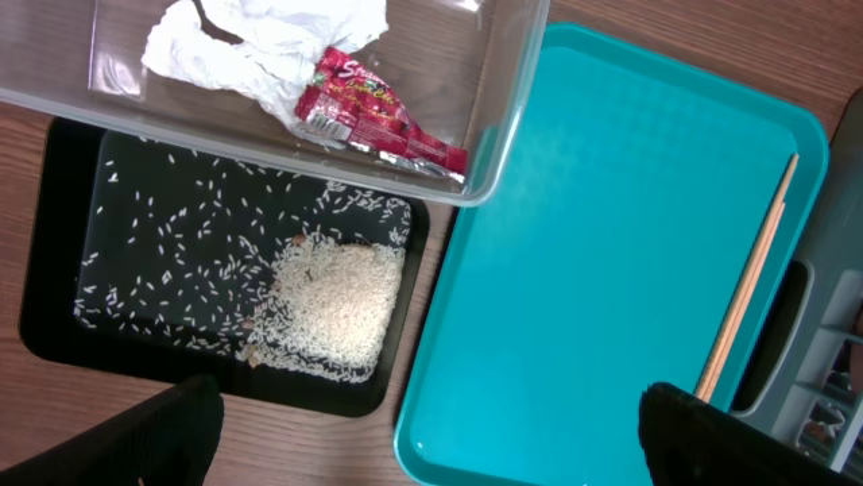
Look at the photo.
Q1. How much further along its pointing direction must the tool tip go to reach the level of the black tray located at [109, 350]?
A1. 0.207 meters or so.

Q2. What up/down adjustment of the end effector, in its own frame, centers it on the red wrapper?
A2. Moving 0.020 meters up aligns it.

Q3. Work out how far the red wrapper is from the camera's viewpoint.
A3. 0.324 meters or so.

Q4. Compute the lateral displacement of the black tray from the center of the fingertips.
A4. That's 0.262 meters left.

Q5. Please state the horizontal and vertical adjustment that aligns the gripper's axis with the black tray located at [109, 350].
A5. It's 0.262 meters left and 0.160 meters down in the gripper's frame.

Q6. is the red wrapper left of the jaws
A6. yes

